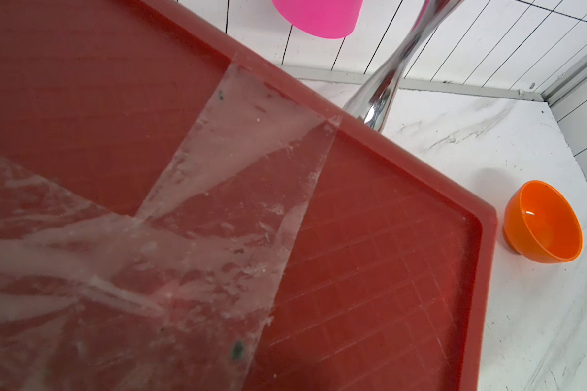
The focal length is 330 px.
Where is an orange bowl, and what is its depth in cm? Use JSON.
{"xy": [541, 224], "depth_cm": 47.2}
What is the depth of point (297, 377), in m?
0.101
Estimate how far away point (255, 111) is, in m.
0.130
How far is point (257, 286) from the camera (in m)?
0.107
